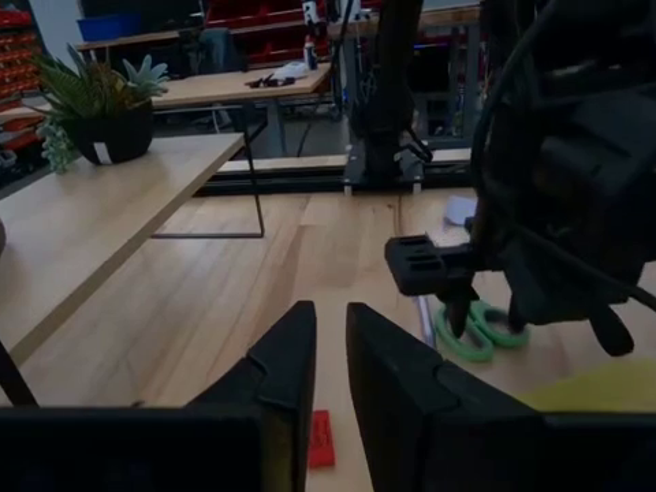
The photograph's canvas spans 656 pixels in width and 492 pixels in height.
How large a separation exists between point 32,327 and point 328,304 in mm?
299

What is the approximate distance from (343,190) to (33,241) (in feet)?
1.64

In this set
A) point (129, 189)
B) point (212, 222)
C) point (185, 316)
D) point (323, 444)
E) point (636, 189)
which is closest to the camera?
point (636, 189)

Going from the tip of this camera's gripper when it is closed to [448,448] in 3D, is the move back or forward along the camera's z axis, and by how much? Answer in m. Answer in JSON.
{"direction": "back", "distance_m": 0.054}

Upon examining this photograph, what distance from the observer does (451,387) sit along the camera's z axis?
0.07 meters

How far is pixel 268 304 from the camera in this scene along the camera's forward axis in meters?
0.49

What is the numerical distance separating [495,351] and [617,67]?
0.24 metres

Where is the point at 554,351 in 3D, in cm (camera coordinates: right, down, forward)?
(19.5, 9.2, 39.6)

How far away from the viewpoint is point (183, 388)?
38.9cm

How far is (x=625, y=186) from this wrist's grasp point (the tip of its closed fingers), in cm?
16.5

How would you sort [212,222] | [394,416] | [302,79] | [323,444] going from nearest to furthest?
[394,416]
[323,444]
[212,222]
[302,79]

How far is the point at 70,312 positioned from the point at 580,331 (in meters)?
0.42

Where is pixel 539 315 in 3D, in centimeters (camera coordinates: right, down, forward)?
(13.0, 4.3, 28.2)

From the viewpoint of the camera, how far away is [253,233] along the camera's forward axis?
2.127ft

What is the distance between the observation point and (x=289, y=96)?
6.590 feet

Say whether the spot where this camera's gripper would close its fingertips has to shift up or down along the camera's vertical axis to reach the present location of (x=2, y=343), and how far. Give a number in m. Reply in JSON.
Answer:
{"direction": "down", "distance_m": 0.029}

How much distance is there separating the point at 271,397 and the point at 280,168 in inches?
30.70

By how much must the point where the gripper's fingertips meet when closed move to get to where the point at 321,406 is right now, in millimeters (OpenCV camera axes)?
(-8, 111, 251)

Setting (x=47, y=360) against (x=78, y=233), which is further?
(x=47, y=360)

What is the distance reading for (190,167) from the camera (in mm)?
457

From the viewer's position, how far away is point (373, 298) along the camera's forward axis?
0.48 meters

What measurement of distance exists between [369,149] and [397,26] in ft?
0.70

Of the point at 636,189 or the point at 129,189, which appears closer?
the point at 636,189

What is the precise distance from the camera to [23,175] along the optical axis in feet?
11.94

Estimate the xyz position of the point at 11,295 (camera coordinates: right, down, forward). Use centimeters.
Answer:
(-20.0, 3.1, 26.3)

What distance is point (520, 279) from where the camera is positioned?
29.0 centimetres

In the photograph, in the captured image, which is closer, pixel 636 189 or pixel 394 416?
pixel 394 416
